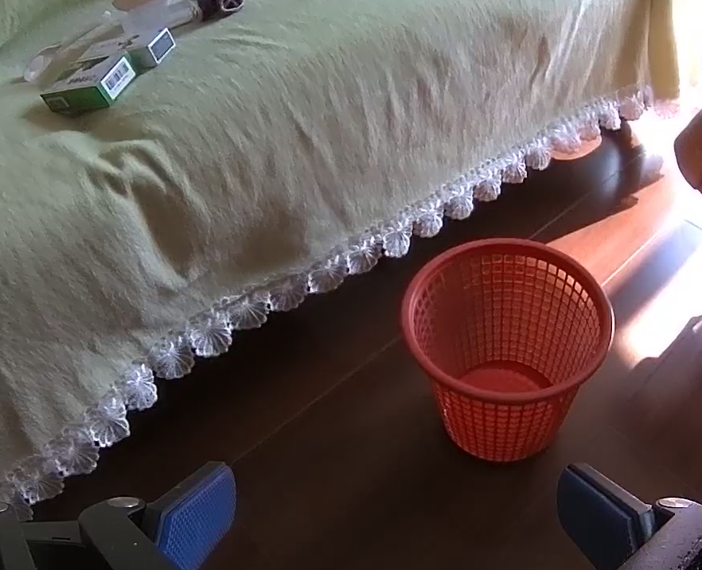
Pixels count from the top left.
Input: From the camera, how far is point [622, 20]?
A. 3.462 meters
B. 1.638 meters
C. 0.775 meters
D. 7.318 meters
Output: C
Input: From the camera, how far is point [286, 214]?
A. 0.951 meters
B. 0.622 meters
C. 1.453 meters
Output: B
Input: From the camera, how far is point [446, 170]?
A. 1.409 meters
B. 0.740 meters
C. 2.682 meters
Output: B
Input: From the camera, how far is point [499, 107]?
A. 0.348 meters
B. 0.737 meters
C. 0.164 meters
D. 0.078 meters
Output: B
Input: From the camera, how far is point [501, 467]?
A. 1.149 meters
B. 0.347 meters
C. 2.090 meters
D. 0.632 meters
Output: D
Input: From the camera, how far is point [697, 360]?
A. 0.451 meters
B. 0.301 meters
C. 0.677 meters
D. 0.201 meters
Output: C
